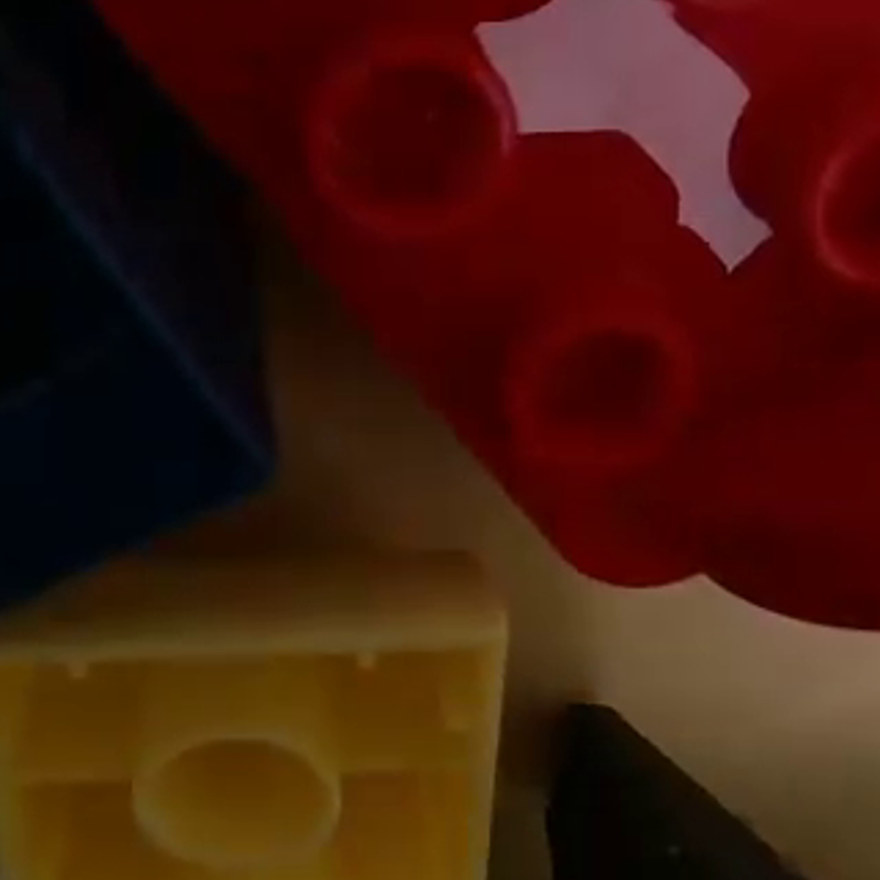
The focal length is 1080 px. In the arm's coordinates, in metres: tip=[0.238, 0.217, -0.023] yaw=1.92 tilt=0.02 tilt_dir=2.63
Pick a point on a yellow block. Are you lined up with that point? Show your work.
Yellow block: at (229, 760)
Where the gripper would land: (298, 773)
Offset right in the picture ≈ -0.005 m
Offset up in the picture ≈ 0.017 m
Picture right, in the arm's axes = (cos(yaw), sin(yaw)) = (cos(1.92), sin(1.92)) = (-0.342, 0.940)
Picture up, in the arm's axes = (-sin(yaw), cos(yaw)) = (-0.940, -0.342)
Move = offset right · picture right + offset up · picture up = -0.005 · (-0.342, 0.940) + 0.017 · (-0.940, -0.342) = (-0.014, -0.011) m
New position = tip + move = (0.238, 0.217) + (-0.014, -0.011) = (0.224, 0.206) m
Distance to move = √((-0.014)² + (-0.011)²) = 0.018 m
Lined up (within 0.02 m)? 0.018 < 0.02, so yes
